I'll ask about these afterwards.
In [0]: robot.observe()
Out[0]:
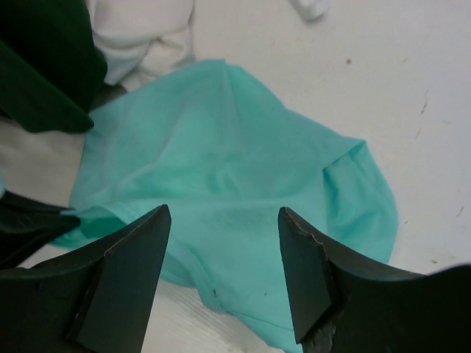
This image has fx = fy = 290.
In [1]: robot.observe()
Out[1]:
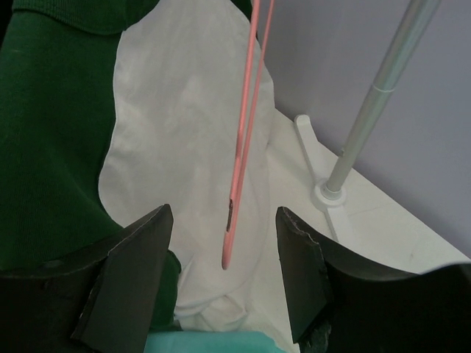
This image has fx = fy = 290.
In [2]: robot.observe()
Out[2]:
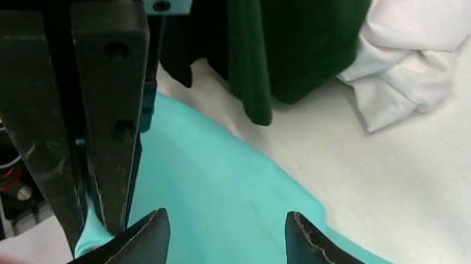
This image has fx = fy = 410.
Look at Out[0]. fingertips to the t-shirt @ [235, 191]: 0.15 m
